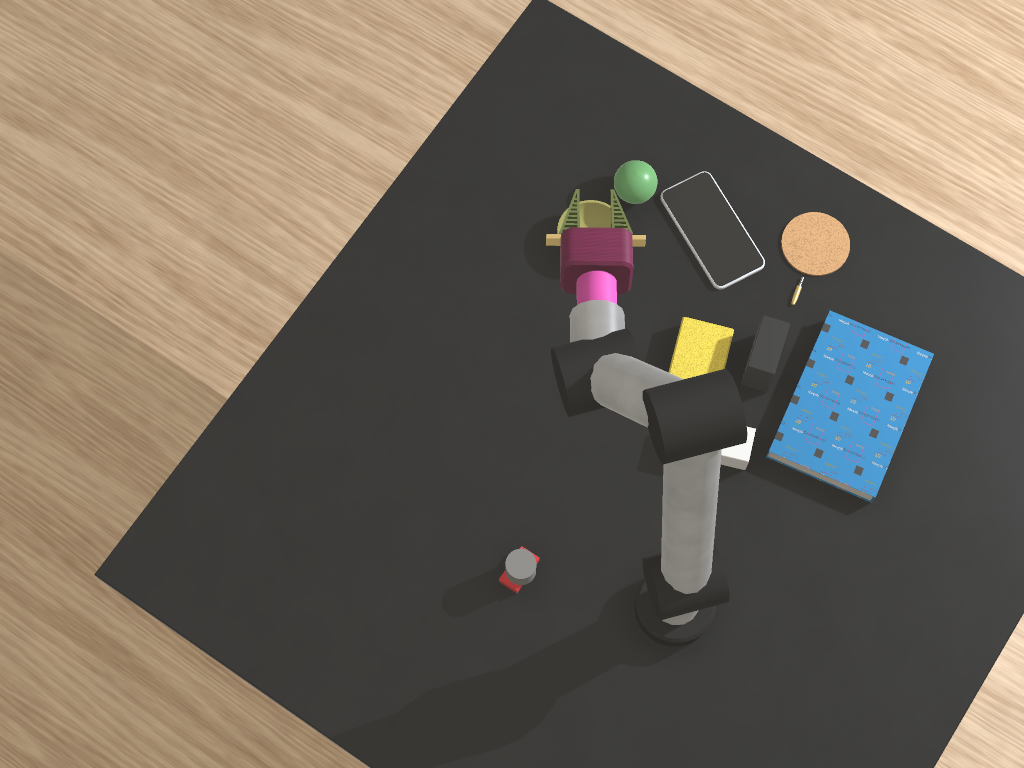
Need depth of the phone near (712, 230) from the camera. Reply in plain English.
Looking through the camera, the phone near (712, 230) is about 2.20 metres away.
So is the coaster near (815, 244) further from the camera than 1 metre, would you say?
Yep.
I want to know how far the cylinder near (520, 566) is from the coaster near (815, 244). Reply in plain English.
Between the cylinder near (520, 566) and the coaster near (815, 244), the distance is 0.58 metres.
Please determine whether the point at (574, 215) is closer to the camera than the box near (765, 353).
Yep.
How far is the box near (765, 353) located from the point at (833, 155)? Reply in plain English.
In the real scene, the box near (765, 353) and the point at (833, 155) are separated by 1.08 metres, point to point.
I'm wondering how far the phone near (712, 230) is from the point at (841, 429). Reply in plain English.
distance from the point at (841, 429) to the phone near (712, 230) is roughly 0.31 metres
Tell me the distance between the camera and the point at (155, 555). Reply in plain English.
The point at (155, 555) is at a depth of 2.07 metres.
